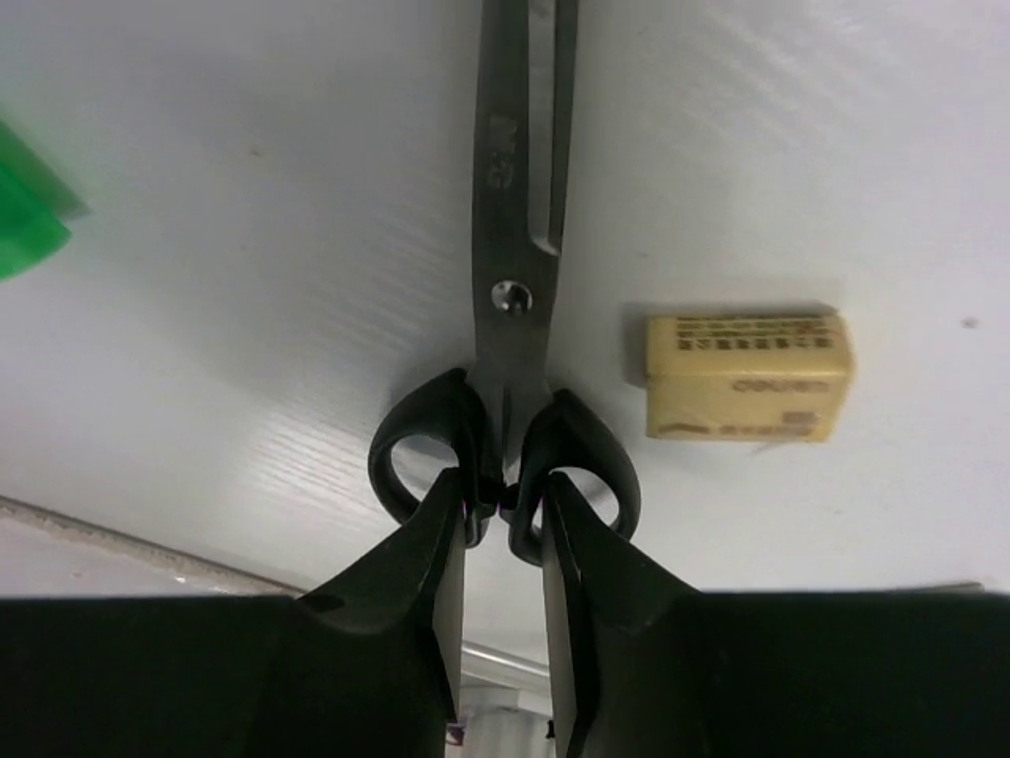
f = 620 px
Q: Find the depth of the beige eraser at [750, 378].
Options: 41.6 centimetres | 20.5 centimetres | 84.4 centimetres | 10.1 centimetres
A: 10.1 centimetres
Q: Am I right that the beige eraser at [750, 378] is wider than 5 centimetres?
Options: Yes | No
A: No
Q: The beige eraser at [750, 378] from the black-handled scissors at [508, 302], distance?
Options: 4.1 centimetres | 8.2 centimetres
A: 4.1 centimetres
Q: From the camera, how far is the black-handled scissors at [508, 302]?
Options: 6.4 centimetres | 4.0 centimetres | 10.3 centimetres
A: 10.3 centimetres
